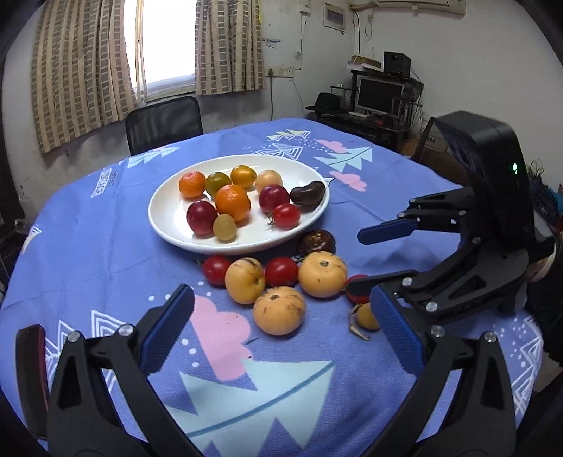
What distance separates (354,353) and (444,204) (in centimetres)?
15.4

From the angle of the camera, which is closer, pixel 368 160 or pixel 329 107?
pixel 368 160

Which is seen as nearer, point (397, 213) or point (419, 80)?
point (397, 213)

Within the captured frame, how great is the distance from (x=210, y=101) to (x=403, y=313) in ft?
4.924

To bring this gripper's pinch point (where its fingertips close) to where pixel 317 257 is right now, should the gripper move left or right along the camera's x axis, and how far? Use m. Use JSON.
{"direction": "right", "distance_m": 0.034}

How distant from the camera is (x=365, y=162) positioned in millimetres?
447

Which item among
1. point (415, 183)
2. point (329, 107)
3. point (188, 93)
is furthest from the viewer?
point (329, 107)

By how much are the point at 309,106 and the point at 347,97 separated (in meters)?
0.433

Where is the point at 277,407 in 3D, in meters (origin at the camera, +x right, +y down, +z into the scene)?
(-0.003, 0.129, 0.110)

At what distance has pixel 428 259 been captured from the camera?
22.2 cm

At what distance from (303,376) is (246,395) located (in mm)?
45

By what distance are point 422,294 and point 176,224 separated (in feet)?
0.928

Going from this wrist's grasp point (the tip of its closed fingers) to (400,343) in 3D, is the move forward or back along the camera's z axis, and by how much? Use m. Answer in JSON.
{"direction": "back", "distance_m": 0.060}

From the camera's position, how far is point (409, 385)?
109 millimetres

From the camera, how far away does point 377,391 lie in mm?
113

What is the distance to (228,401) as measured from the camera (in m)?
0.114

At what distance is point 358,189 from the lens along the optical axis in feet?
1.178

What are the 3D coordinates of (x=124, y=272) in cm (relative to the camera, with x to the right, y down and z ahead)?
(-18.7, 5.9, 20.3)

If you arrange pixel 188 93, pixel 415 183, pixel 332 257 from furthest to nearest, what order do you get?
pixel 188 93
pixel 415 183
pixel 332 257

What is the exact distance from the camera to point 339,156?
47.7cm

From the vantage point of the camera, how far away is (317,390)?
0.395 feet

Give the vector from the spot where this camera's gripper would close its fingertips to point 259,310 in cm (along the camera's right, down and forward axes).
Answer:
(-1.6, 3.2, 2.5)

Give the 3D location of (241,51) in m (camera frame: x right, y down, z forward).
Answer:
(-0.235, -1.016, 0.965)

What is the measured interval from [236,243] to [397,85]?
5.691 ft

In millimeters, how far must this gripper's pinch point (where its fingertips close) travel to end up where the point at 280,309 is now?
35

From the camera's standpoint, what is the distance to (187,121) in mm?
1006

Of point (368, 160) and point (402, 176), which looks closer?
point (402, 176)
